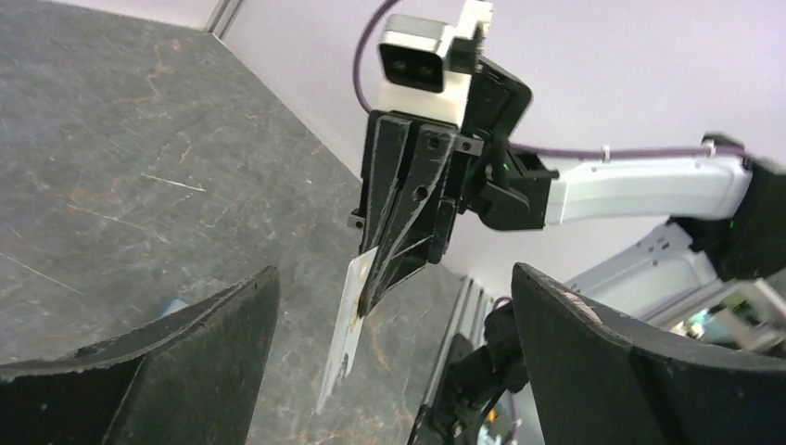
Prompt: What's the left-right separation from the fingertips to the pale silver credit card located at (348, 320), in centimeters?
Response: 2.7 centimeters left

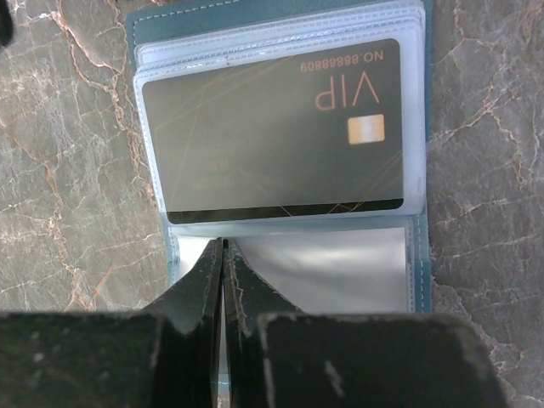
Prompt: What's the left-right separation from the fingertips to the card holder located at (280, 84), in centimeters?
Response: 1.9 centimeters right

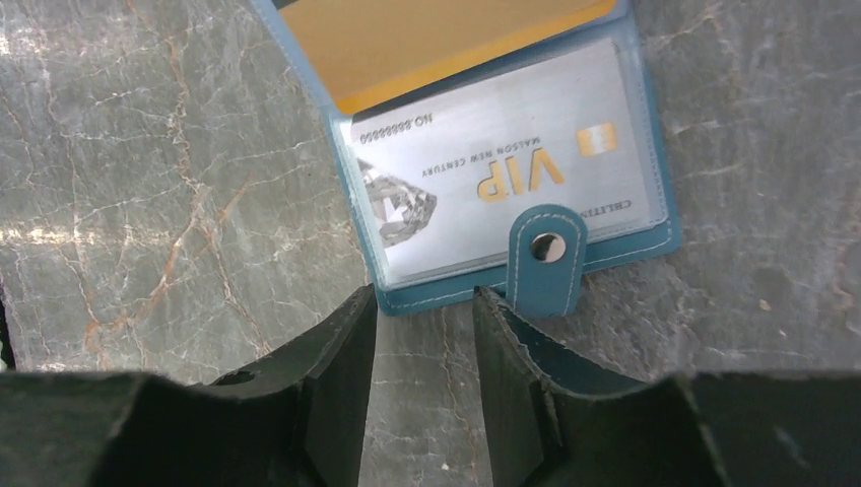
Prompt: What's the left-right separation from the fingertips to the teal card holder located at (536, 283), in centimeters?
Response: 3.6 centimeters right

